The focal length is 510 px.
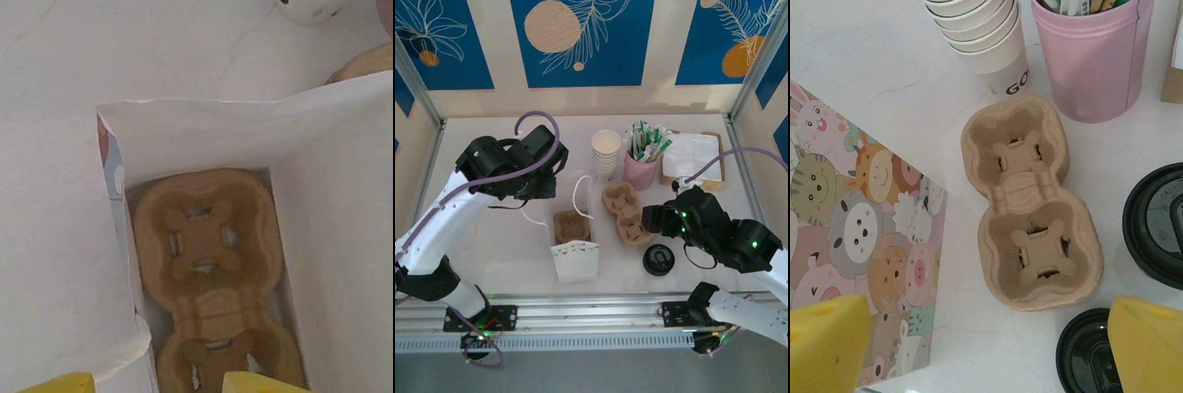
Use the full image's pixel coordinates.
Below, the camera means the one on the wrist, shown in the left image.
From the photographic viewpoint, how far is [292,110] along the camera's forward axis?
0.188m

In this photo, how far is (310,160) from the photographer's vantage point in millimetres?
303

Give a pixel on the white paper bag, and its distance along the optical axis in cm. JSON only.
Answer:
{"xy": [380, 185], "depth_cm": 22.8}

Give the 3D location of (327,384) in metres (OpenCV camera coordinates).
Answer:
(0.087, 0.126, 0.342)

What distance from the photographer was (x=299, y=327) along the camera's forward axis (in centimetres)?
37.6

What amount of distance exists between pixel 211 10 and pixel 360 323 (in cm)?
29.4

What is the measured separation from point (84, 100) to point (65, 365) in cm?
22.0

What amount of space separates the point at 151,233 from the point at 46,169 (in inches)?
4.39

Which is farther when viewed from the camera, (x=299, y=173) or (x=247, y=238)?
(x=247, y=238)

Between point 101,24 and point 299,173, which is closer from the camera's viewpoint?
point 299,173

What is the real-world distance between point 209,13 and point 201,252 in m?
0.208

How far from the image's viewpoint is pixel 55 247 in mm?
406

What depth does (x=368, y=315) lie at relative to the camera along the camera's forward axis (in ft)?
0.866

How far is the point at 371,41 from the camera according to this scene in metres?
0.462

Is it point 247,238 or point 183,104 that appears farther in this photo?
point 247,238

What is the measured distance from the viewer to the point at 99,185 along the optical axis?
0.416 metres

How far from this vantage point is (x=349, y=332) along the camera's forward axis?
292 millimetres

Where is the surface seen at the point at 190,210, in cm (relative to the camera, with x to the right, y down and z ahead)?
(-0.6, 1.1, 40.7)
